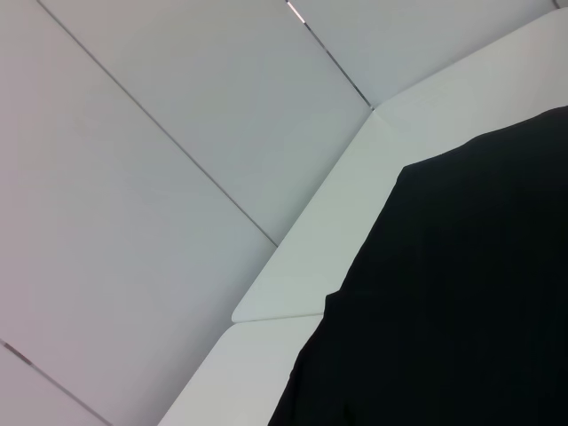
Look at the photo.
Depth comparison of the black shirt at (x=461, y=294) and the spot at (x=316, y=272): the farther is the spot at (x=316, y=272).
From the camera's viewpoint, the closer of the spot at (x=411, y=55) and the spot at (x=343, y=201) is the spot at (x=343, y=201).
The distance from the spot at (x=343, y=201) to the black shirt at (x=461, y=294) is 0.414 m.
